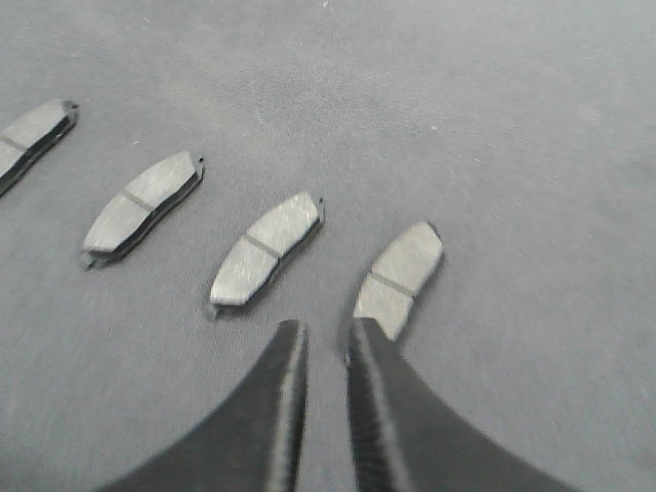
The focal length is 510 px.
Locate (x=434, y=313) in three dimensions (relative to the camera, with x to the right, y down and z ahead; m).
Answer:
(0.069, 0.054, 0.326)

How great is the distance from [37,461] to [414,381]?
292 mm

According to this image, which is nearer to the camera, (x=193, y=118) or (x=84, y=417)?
(x=84, y=417)

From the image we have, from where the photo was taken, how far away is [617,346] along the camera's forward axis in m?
0.31

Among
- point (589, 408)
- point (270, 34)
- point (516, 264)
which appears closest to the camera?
point (589, 408)

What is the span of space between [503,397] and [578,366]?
50 millimetres

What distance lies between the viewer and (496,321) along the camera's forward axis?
322 millimetres

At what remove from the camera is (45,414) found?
30.6 centimetres

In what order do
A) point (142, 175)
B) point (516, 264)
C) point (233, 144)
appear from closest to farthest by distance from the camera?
point (516, 264)
point (142, 175)
point (233, 144)

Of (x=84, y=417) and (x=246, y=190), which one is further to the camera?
(x=246, y=190)

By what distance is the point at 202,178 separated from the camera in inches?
15.29

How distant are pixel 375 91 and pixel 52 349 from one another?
30.8cm

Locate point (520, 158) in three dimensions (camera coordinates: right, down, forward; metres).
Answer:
(0.148, -0.055, 0.387)

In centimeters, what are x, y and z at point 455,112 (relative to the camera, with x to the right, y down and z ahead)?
(10.6, -9.6, 41.4)

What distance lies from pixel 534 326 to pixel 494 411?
0.199ft

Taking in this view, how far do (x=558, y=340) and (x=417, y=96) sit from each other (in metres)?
0.22

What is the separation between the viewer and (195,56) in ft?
1.51

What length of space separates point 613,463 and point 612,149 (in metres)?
0.23

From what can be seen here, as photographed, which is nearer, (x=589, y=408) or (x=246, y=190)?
(x=589, y=408)

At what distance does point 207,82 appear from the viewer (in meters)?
0.44

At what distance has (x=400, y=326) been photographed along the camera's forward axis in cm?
30.9

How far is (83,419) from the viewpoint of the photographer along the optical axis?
303 millimetres

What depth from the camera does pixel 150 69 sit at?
453 millimetres
